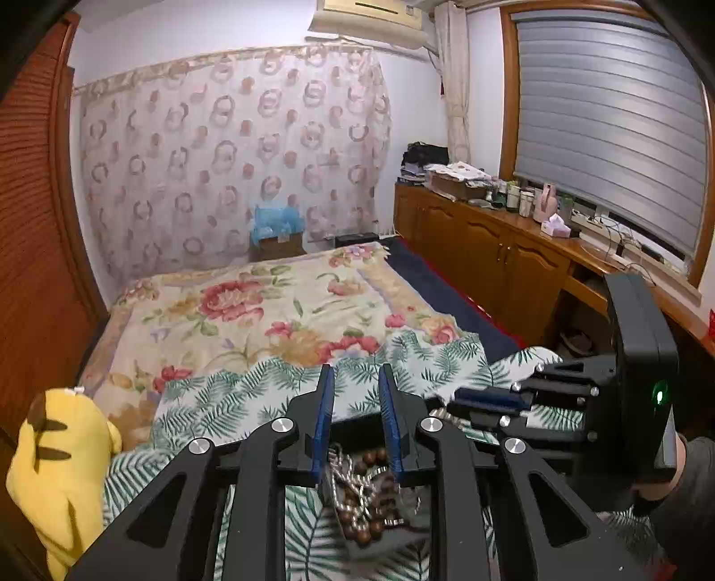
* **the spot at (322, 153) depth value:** 1.75m.
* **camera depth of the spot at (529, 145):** 1.36m.
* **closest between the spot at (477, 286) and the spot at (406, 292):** The spot at (406, 292).
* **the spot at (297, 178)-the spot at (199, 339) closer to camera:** The spot at (199, 339).
